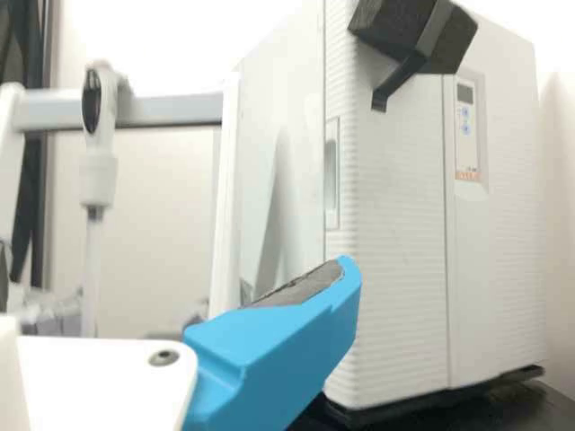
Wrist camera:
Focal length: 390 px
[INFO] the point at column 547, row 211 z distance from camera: 0.538 m
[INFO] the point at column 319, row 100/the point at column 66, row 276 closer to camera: the point at column 319, row 100
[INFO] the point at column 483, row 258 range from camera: 0.443 m
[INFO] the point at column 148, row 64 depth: 1.024 m
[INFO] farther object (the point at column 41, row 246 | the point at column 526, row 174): the point at column 41, row 246
